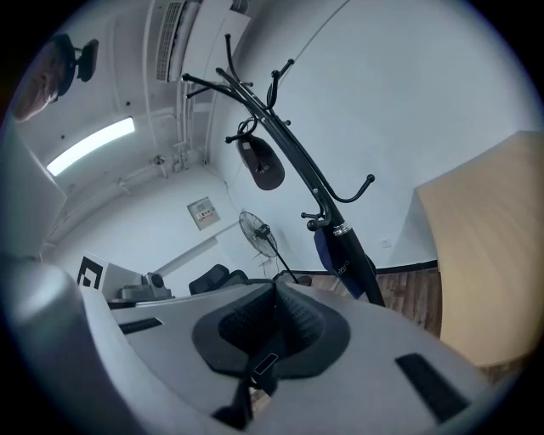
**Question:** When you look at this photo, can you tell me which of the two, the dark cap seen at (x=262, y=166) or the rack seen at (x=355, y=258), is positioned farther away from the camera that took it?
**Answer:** the dark cap

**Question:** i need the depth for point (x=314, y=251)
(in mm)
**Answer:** 1786 millimeters

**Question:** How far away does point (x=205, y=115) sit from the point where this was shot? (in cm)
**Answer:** 170.8 centimeters

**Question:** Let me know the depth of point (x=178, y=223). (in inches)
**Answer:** 83.4 inches

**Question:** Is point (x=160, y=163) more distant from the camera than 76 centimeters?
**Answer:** yes

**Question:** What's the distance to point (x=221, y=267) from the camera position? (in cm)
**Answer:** 105.1 centimeters

